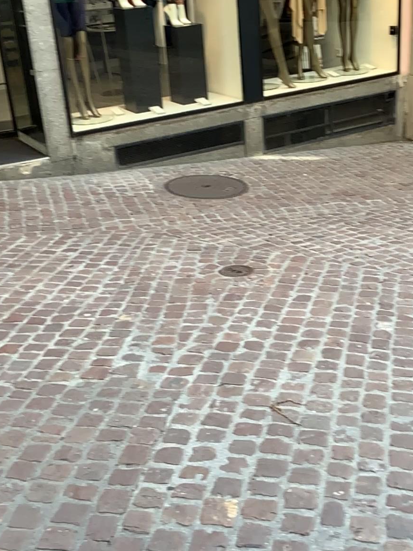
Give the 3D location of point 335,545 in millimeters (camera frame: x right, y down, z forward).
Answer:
(348, 728, 2055)

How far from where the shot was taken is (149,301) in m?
3.75

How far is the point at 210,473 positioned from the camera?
2377 millimetres

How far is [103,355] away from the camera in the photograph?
10.4ft

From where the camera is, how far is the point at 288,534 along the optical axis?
6.90 feet

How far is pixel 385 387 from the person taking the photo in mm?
2854

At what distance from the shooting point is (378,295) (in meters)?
3.79

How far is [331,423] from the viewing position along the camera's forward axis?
103 inches

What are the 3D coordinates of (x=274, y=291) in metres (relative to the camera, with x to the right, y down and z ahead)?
(0.35, 0.08, 3.87)

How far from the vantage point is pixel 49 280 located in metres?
4.09

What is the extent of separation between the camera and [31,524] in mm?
2199

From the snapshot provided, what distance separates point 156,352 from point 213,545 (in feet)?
3.97

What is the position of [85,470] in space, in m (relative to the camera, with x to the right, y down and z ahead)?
(-0.38, 0.61, 2.41)
